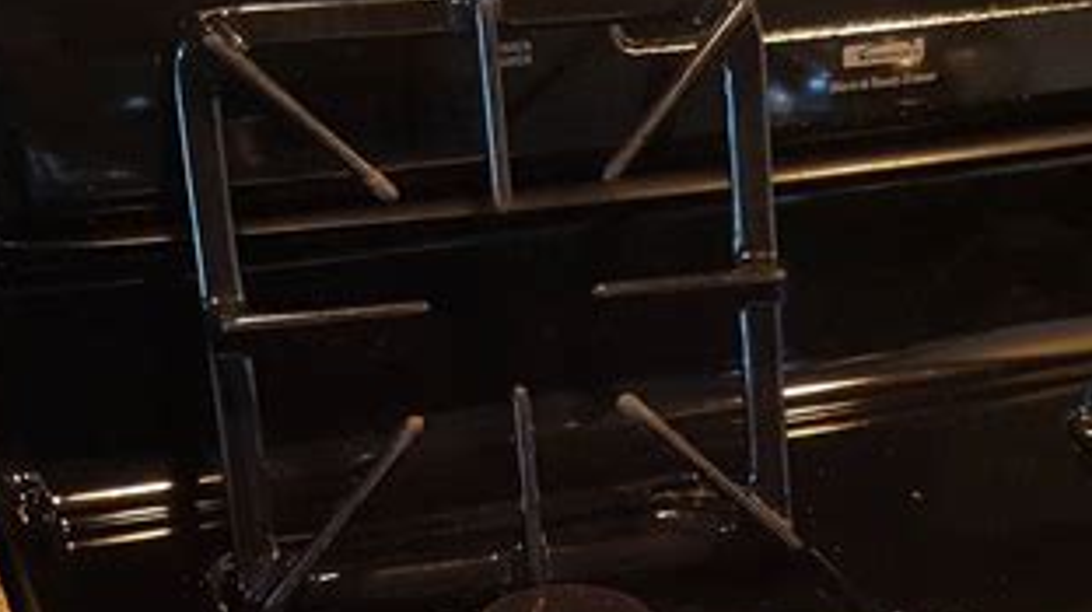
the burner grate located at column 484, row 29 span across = 19 centimeters
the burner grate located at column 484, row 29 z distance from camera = 103 centimeters
